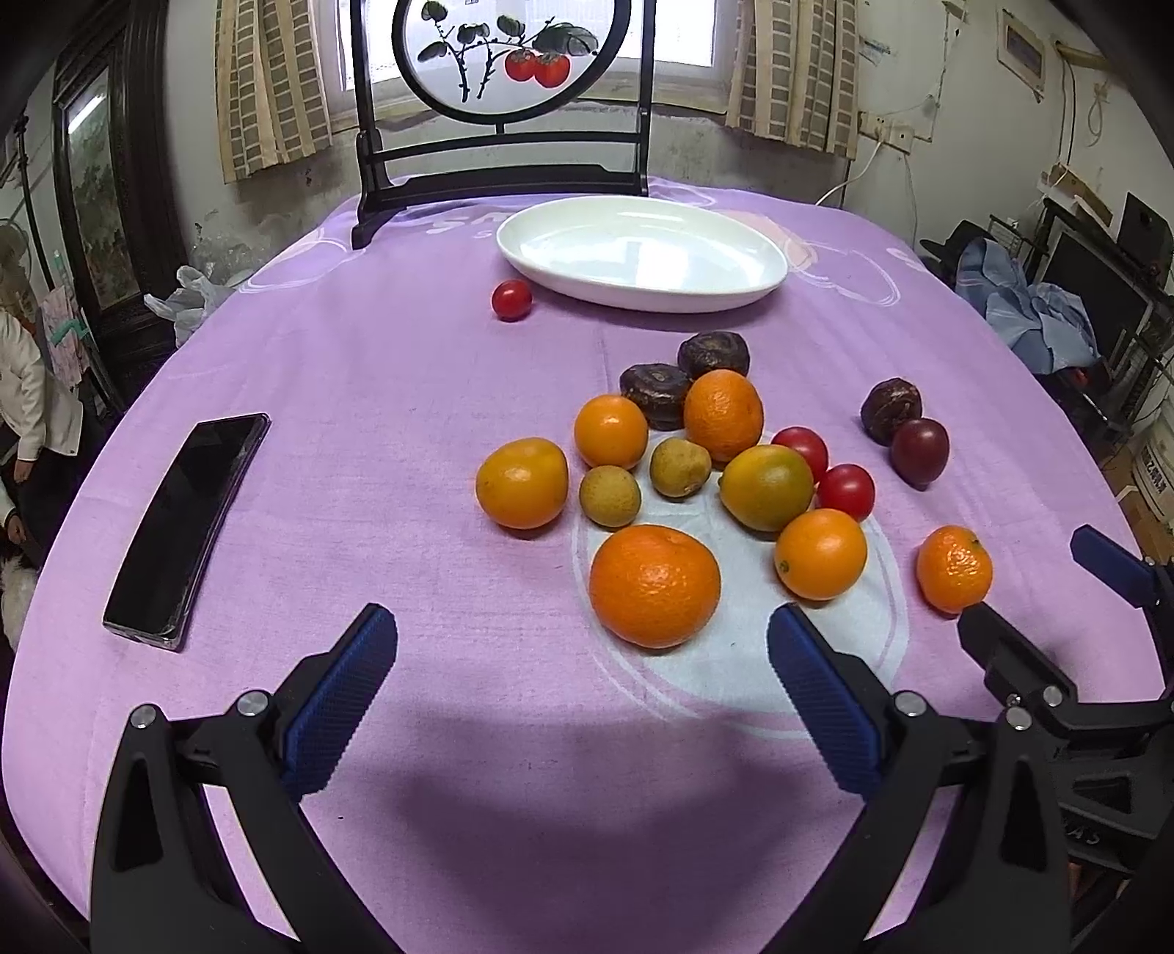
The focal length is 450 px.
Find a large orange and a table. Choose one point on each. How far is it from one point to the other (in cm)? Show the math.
Large orange: pixel (654, 585), depth ≈ 13.8 cm
Table: pixel (367, 382), depth ≈ 25.8 cm
Offset across the image ≈ 18.4 cm
Depth offset = 25.8 - 13.8 = 12.0 cm
Straight-line distance = sqrt(offset across the image^2 + depth offset^2) = sqrt(18.4^2 + 12.0^2) = 22.0 cm
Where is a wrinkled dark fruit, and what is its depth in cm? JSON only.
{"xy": [890, 409], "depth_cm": 21.6}
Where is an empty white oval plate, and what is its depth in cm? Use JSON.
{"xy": [588, 221], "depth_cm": 41.9}
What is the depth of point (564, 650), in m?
0.158
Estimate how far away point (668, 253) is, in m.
0.387
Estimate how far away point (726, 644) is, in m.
0.158
